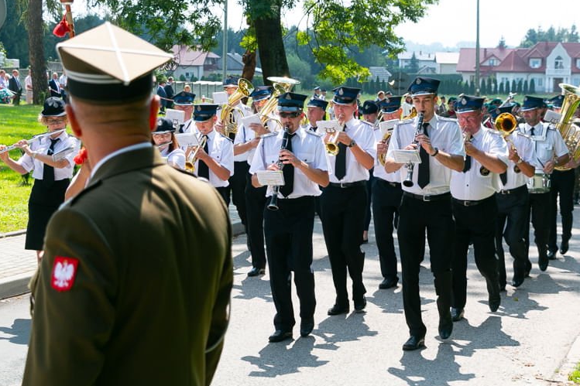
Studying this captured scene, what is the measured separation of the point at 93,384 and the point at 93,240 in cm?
39

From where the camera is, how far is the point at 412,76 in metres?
66.6

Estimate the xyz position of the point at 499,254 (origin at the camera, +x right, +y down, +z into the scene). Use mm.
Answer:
(2466, 728, 9529)

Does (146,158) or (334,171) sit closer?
(146,158)

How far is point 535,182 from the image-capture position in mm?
10553

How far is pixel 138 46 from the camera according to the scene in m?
2.37

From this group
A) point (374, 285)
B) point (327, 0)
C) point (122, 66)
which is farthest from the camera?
point (327, 0)

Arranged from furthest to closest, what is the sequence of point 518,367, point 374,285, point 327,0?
point 327,0 > point 374,285 > point 518,367

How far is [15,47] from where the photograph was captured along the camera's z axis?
7152 cm

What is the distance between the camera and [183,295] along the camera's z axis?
229 cm

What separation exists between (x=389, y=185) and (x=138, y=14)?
1336 cm

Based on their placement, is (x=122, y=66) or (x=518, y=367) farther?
(x=518, y=367)

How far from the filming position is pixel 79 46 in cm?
227

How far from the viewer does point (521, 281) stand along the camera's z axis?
31.8 feet

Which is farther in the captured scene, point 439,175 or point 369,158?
point 369,158

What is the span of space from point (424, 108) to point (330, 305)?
2.62 meters

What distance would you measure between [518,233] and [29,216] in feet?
18.4

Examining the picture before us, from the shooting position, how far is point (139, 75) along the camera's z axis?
2.23 meters

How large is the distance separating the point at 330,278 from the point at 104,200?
8088mm

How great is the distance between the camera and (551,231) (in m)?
11.5

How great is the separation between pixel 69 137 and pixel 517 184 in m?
5.29

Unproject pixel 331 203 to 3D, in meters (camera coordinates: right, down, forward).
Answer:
(0.45, 0.12, 8.78)

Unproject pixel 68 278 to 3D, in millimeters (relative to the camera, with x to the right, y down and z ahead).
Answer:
(-560, 218, 2075)
